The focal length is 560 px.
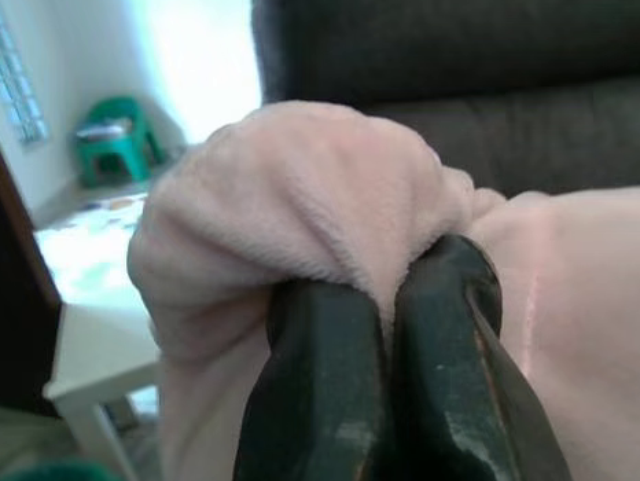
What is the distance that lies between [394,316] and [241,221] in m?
0.027

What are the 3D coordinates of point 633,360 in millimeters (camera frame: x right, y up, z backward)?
(54, -21, -94)

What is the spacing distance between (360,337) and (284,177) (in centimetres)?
2.9

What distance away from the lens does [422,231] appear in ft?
0.289

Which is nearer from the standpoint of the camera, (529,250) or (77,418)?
(529,250)

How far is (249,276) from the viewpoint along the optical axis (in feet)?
0.297

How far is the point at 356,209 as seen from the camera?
79mm

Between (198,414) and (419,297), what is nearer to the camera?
(419,297)

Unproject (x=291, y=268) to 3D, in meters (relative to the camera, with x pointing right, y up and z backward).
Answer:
(-0.004, -0.004, -0.080)

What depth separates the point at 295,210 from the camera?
0.080 m

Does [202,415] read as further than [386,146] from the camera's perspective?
Yes

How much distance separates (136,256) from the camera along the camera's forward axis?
0.105 meters

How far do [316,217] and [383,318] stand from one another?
1.7 cm

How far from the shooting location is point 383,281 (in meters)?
0.076

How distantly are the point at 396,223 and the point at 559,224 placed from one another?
5.8 cm

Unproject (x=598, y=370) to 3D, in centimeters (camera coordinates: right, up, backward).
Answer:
(4.8, -2.2, -9.5)

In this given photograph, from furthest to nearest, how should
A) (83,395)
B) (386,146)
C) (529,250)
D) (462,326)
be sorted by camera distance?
(83,395), (529,250), (386,146), (462,326)

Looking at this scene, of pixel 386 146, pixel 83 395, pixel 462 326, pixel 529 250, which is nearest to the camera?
pixel 462 326

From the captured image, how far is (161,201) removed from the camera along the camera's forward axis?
0.310ft

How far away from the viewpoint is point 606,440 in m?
0.088

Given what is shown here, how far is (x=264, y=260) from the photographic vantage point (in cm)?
8.3

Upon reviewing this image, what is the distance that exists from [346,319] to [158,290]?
51mm

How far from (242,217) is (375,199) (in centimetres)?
2.0
